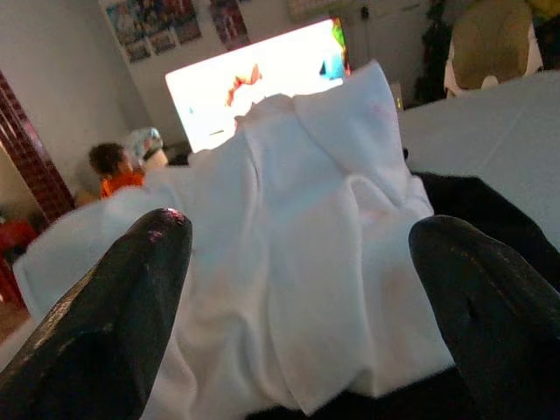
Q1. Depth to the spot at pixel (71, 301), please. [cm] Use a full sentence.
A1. The estimated depth of the spot at pixel (71, 301) from the camera is 6.2 cm.

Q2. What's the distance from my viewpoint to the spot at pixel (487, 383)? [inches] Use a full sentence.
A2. Looking through the camera, the spot at pixel (487, 383) is about 2.8 in away.

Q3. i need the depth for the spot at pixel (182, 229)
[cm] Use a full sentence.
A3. The estimated depth of the spot at pixel (182, 229) from the camera is 9.8 cm.

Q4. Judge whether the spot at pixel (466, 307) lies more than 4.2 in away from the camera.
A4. No

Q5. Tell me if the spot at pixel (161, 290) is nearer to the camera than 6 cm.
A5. No

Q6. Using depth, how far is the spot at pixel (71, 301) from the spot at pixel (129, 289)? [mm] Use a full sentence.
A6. Between the spot at pixel (71, 301) and the spot at pixel (129, 289), the distance is 10 mm.

